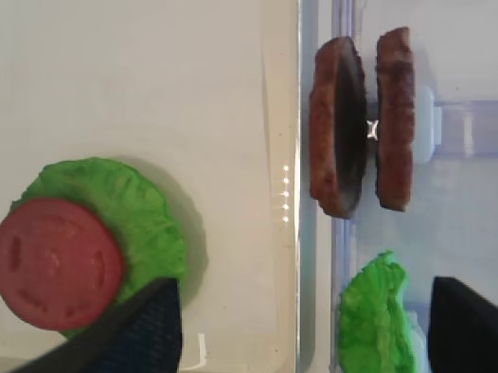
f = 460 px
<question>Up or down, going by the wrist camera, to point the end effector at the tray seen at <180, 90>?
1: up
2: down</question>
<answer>1</answer>
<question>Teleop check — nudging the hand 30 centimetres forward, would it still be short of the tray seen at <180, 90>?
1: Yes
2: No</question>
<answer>2</answer>
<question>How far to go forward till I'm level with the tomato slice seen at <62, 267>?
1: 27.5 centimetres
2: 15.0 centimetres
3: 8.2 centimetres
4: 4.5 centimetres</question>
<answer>2</answer>
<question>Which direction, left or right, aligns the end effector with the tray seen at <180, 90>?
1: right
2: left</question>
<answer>2</answer>
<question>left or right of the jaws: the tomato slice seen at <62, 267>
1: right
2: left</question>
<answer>2</answer>
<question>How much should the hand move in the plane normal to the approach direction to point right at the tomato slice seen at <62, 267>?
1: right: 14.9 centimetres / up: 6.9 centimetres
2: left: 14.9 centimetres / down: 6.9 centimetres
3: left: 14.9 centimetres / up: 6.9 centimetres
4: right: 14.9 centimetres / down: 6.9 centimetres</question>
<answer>2</answer>
